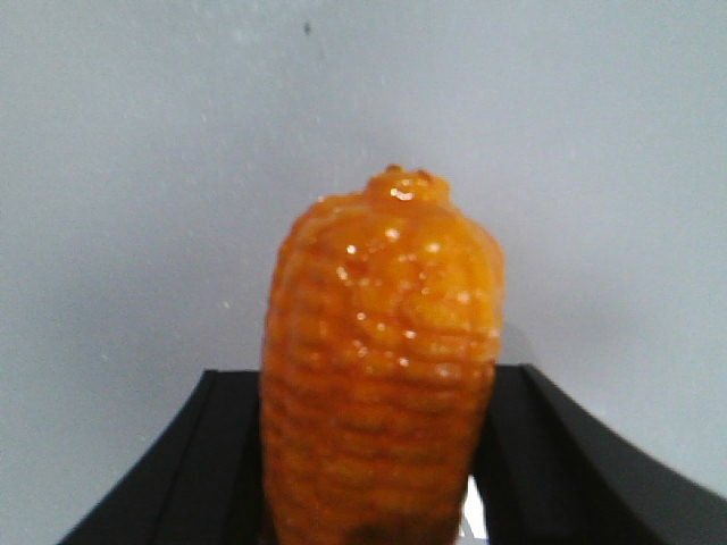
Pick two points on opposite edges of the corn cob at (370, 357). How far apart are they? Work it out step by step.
Actual size ≈ 3.9 cm
Edge pixels: (263, 349), (494, 367)
Size in the image = sqrt((494 - 263)^2 + (367 - 349)^2) = 232 px
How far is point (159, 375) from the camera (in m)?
0.16
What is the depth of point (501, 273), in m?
0.15
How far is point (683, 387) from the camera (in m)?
0.15
